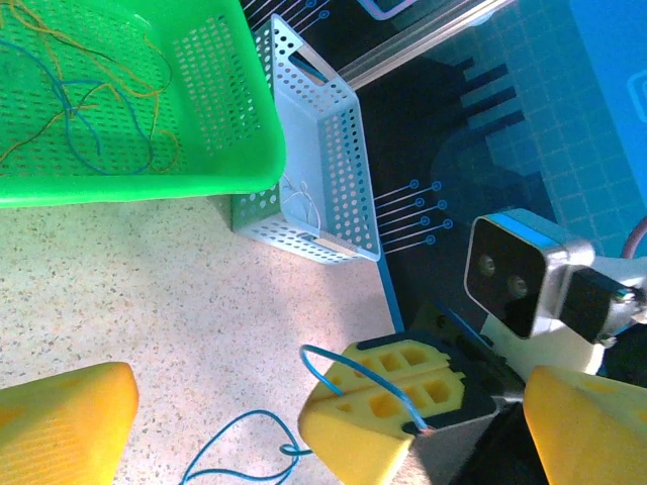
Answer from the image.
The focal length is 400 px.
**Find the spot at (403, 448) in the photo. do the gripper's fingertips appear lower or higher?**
higher

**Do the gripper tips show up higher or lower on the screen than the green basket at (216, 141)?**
lower

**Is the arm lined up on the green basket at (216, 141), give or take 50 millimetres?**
nope

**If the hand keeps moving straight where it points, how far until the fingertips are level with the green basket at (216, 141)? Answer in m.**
0.349 metres

